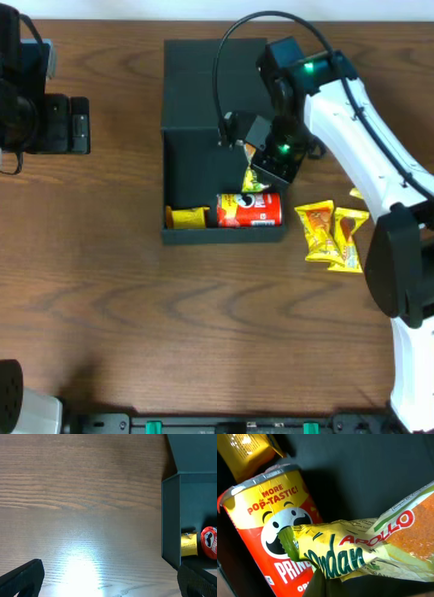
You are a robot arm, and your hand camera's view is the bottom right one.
Input: How far back from the lens is the can at [270, 539]?
Output: 11.5 centimetres
Input: Say whether the surface at [383, 450] sits closer to the lens than the green-yellow Apollo Pandan cake packet at [402, 546] does. Answer yes or no.
Output: No
Input: Along the viewing direction, how far away is the surface at [385, 468]?
Output: 15.3 centimetres
Input: distance camera the surface at [325, 440]
Output: 15.6 centimetres
Input: How distant is the can at [270, 539] from the surface at [383, 450]?
Output: 12.0 centimetres
